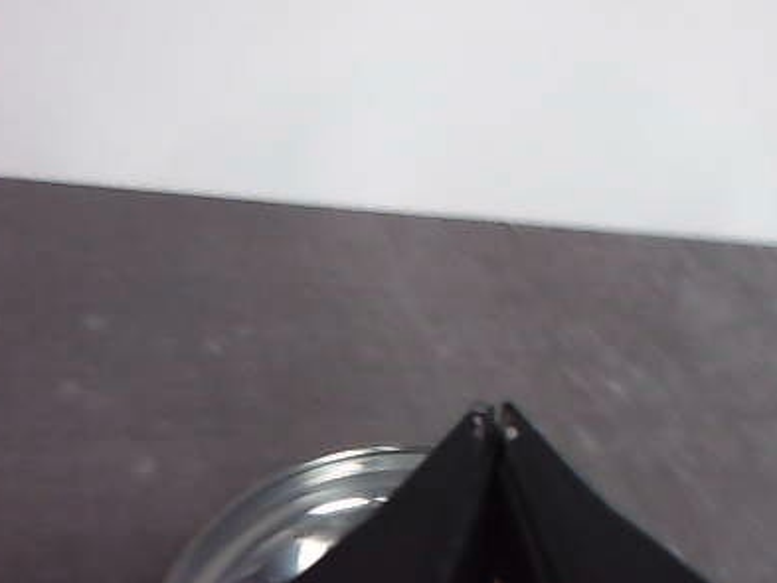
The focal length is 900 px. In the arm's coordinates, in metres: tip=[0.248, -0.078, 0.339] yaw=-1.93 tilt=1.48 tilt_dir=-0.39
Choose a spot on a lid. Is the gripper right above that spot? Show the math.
Lid: pixel (291, 538)
Spot straight below the gripper: below the image
Offset right in the image ≈ -0.023 m
Offset up in the image ≈ 0.173 m
Image right, in the arm's axes = (cos(yaw), sin(yaw)) = (cos(-1.93), sin(-1.93)) = (-0.352, -0.936)
Image up, in the arm's axes = (-sin(yaw), cos(yaw)) = (0.936, -0.352)
Move = offset right × image right + offset up × image up = -0.023 × (-0.352, -0.936) + 0.173 × (0.936, -0.352) = (0.170, -0.039) m
New position = tip + move = (0.248, -0.078) + (0.170, -0.039) = (0.418, -0.117) m
Length of the move = √(0.170² + (-0.039)²) = 0.174 m
Lined up (within 0.02 m)? 0.174 ≥ 0.02, so no
